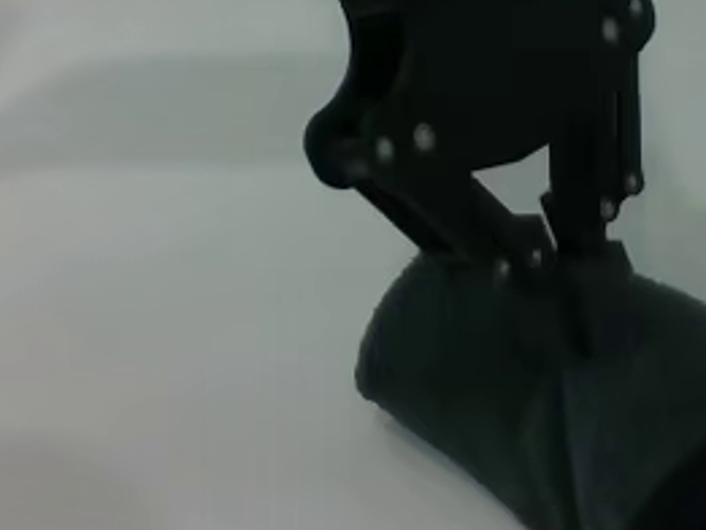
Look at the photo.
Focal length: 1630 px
**Question:** How far from the camera would you say the spot at column 261, row 117 is in inches? Leave out the unit.
**Answer:** 21.4

**Question:** State how much farther from the camera the spot at column 285, row 36 is than the spot at column 691, row 401. In inches, please. Leave out the unit.
**Answer:** 8.7

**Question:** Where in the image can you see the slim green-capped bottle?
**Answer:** Not found.

**Question:** Is a rag visible?
**Answer:** Yes.

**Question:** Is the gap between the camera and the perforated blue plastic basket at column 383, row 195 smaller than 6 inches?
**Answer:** Not found.

